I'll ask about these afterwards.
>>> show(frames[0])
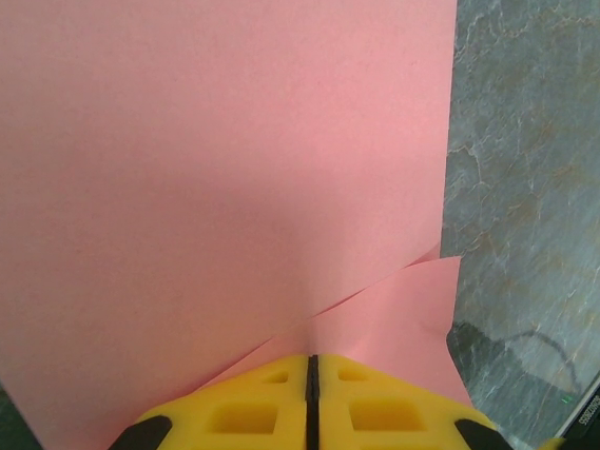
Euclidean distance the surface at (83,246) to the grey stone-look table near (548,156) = 16 centimeters.
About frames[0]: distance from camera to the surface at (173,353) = 7 centimeters.
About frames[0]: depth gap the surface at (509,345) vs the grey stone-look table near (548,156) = 3 centimeters.
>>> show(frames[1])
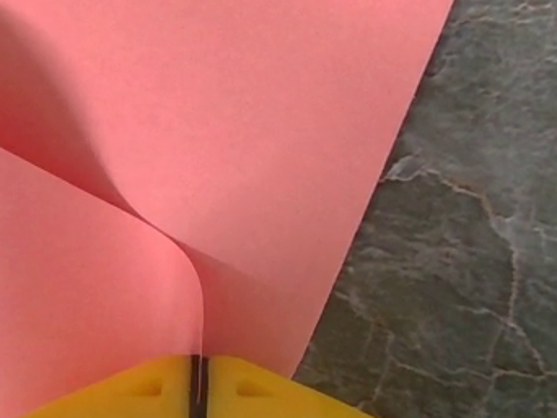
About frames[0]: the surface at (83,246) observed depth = 6 centimeters.
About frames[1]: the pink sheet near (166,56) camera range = 9 centimeters.
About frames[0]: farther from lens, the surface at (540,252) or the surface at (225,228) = The surface at (540,252).
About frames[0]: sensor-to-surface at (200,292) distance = 7 centimeters.
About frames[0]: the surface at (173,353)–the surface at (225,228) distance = 2 centimeters.
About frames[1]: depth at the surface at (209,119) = 9 centimeters.
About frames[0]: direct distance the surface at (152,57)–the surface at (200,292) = 4 centimeters.
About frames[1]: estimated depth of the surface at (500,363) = 9 centimeters.
